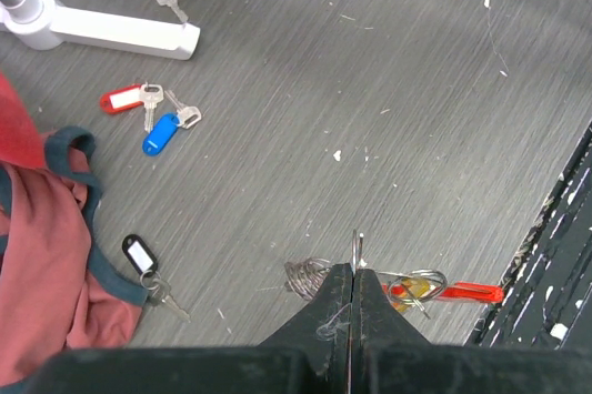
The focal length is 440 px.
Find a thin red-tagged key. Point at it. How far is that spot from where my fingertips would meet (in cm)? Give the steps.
Where the fingertips would meet: at (349, 274), depth ≈ 14.9 cm
Thin red-tagged key: at (122, 100), depth ≈ 44.0 cm
Forward = object depth - fingertip depth = 44.0 - 14.9 = 29.1 cm
Right of the fingertips ≈ -23.5 cm
Down from the fingertips ≈ -14.4 cm
Distance = √(forward² + right² + down²) = √(29.1² + (-23.5)² + (-14.4)²) = 40.1 cm
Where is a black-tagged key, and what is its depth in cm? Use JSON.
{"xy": [137, 251], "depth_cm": 40.9}
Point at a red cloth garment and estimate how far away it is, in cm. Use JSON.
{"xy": [64, 300], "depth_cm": 37.4}
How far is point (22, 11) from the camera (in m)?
0.433
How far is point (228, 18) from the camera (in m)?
0.460
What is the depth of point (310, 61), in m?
0.444
